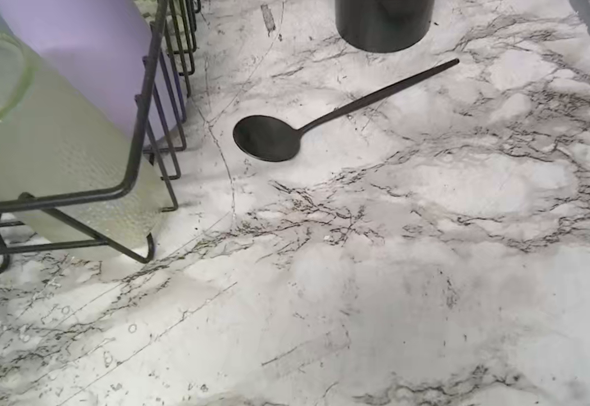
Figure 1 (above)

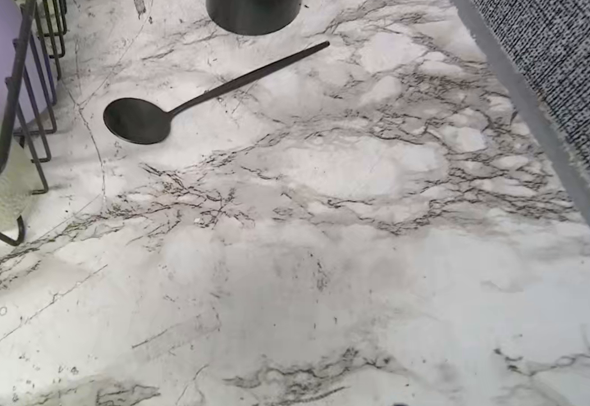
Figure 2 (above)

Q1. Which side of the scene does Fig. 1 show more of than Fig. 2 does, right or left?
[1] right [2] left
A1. [2]

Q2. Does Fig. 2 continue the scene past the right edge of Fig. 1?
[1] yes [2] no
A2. [1]

